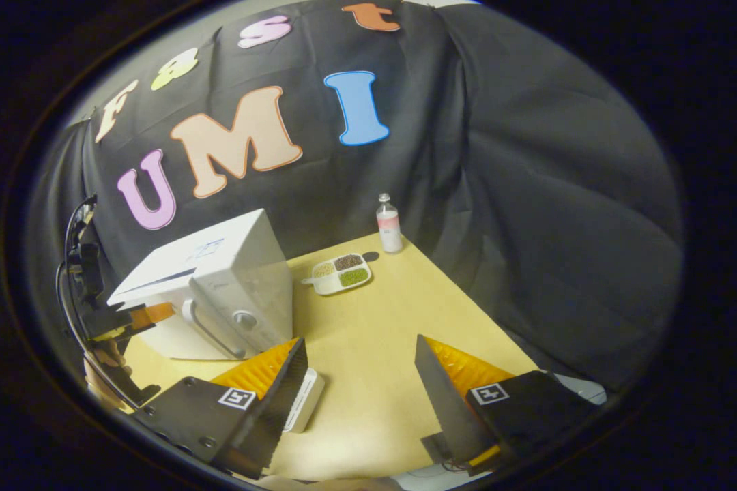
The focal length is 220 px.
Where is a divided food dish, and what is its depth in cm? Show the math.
Location: (338, 272)
Edges: (310, 283), (368, 265)
Size in the image = √((368 - 310)² + (283 - 265)²) = 61 px
True size ≈ 17.1 cm
Distance = focal length · true size / size in the image = 220 · 17.1 / 61 = 61.7 cm
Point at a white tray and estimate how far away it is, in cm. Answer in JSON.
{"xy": [304, 402], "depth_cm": 24.6}
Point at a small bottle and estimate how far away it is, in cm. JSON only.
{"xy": [389, 226], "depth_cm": 60.3}
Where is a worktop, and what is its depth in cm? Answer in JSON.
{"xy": [385, 341], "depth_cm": 38.1}
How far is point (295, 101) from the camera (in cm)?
47.1
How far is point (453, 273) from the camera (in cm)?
95.1
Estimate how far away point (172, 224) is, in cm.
55.3
